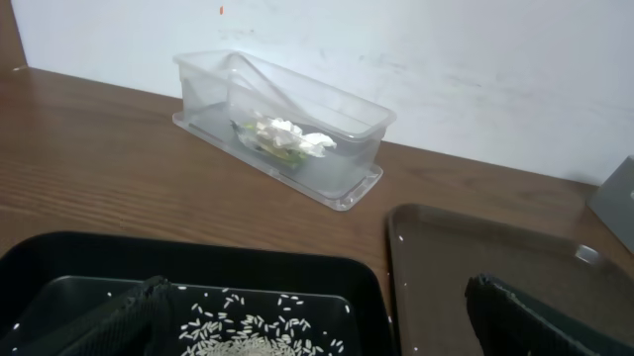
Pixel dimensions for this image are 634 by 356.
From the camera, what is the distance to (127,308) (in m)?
0.08

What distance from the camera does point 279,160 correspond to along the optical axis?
43.2 cm

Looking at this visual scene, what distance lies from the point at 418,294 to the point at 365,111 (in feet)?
1.20

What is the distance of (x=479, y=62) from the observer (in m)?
0.54

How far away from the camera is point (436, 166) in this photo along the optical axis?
576 millimetres

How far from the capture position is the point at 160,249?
254 millimetres

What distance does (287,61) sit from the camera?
0.56 metres

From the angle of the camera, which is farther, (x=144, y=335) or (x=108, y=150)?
(x=108, y=150)

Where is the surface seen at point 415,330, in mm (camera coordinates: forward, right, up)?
(278, 83, -133)

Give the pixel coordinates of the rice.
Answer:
[254, 347]

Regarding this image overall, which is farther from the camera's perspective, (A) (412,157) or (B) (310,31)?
(A) (412,157)

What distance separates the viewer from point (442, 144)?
2.048 ft

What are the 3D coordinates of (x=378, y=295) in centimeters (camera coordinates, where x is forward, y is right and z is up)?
(26.0, 4.7, -9.4)

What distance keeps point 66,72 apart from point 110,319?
703mm

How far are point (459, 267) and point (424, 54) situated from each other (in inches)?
13.97

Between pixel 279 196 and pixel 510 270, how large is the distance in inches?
11.38

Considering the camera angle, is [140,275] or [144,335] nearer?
[144,335]

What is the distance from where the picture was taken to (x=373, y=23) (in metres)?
0.52
